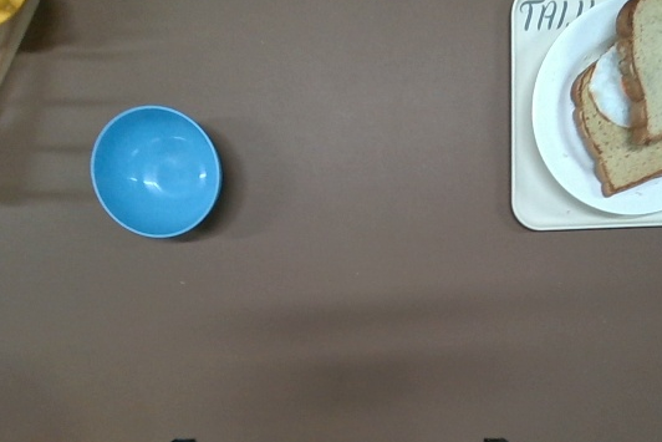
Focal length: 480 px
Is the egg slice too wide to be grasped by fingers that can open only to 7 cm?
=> no
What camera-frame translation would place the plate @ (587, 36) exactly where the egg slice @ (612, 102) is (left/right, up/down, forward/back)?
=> 1.5 cm right, 8.1 cm down, 2.3 cm back
